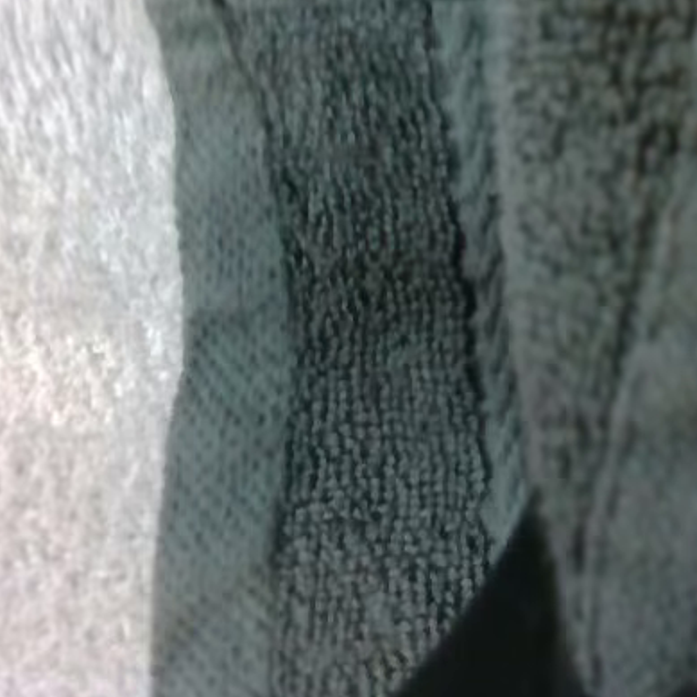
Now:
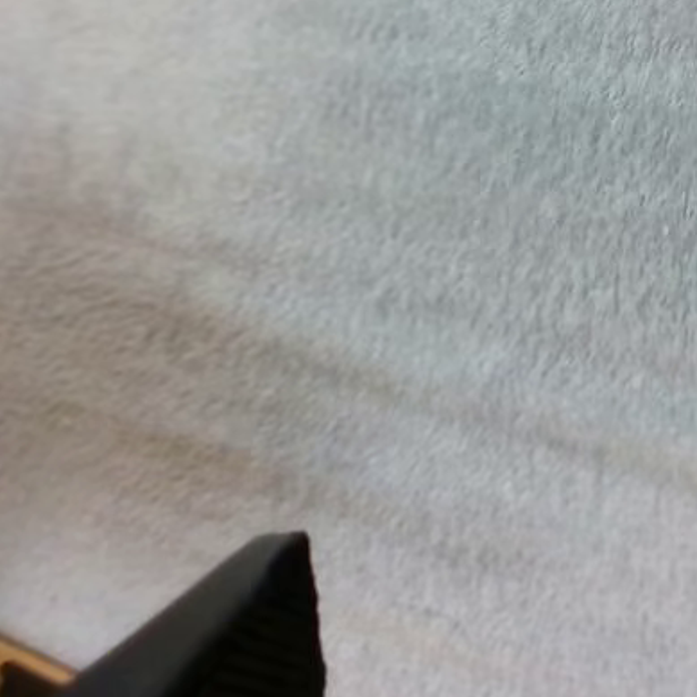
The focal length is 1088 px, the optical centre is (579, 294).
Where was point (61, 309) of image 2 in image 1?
out of view
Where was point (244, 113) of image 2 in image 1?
out of view
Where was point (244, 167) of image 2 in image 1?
out of view
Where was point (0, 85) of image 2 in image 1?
out of view
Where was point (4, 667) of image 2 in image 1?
out of view
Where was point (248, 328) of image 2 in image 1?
out of view
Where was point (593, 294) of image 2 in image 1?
out of view
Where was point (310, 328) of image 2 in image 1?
out of view
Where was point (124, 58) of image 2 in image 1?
out of view
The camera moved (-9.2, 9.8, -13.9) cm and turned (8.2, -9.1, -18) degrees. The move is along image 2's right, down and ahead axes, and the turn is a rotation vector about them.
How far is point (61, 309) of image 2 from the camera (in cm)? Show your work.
In image 1: out of view, so can't triangulate
Depth ≈ 48.9 cm
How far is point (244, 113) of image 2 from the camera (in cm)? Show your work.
In image 1: out of view, so can't triangulate
Depth ≈ 44.0 cm
